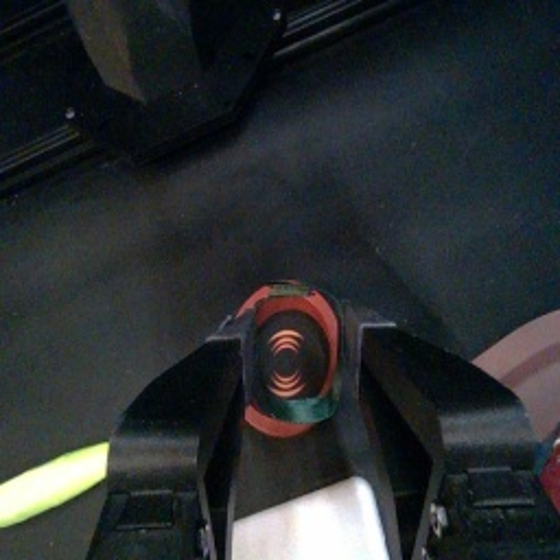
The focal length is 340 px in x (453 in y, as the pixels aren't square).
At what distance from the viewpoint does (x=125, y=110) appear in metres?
0.29

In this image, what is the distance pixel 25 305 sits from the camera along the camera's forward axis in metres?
0.27

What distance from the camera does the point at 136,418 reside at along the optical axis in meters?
0.07

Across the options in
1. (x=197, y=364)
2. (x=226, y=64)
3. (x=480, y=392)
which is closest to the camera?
(x=480, y=392)

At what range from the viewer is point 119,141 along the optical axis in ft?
0.92

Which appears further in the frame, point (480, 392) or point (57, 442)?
point (57, 442)

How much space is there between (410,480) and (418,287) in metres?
0.13

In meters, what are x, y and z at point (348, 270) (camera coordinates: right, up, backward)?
(0.044, 0.004, -0.226)

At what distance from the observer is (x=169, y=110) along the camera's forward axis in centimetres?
28.1

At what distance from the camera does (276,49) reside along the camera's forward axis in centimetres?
28.9

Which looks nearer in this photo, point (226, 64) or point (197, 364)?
point (197, 364)

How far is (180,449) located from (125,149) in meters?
0.25

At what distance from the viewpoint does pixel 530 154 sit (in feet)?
0.75

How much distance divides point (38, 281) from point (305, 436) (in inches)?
9.14

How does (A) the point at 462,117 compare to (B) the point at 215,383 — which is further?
(A) the point at 462,117

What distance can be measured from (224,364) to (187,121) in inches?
8.56

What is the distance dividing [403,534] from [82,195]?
0.30 meters

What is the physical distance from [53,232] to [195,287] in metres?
0.14

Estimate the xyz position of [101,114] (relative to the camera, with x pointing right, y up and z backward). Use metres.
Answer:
(-0.156, 0.107, -0.296)

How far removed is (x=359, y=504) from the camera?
0.602ft

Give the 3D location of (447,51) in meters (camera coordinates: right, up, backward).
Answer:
(0.131, 0.135, -0.269)

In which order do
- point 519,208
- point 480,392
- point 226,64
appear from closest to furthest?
point 480,392
point 519,208
point 226,64

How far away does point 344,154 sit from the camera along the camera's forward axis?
25.6cm
